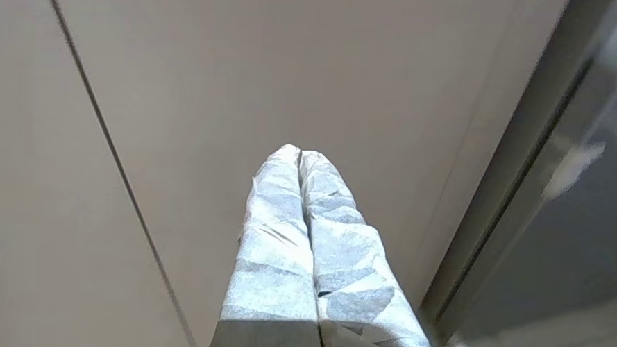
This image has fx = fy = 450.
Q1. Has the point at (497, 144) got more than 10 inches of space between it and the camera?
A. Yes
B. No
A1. A

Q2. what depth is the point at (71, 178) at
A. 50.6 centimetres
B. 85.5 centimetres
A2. A

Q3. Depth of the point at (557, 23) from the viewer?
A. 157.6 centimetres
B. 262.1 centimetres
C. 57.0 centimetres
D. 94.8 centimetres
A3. C

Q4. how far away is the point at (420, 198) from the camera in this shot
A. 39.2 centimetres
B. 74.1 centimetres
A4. B

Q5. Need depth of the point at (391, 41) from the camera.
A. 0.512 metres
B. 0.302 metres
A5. A

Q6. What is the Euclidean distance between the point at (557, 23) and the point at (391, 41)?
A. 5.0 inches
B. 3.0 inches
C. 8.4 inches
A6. C

